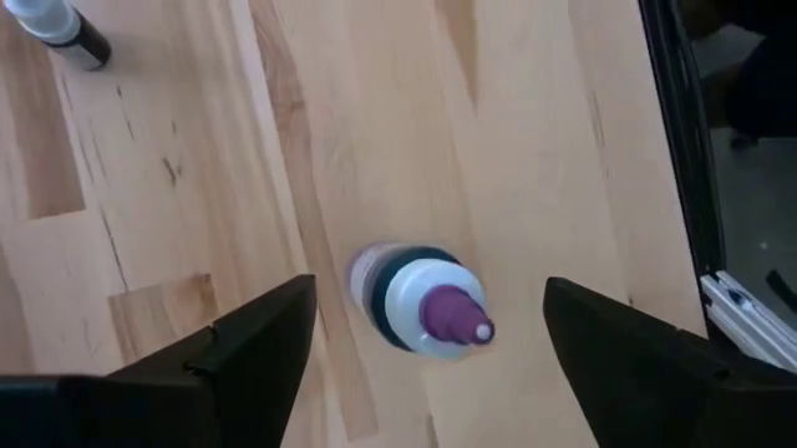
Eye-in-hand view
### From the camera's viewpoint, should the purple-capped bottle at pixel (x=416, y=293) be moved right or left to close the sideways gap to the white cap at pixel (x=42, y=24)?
left

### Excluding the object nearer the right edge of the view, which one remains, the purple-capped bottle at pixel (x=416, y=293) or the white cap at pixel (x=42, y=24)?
the white cap

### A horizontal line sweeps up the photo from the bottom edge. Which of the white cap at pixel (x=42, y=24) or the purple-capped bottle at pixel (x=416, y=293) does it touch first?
the purple-capped bottle

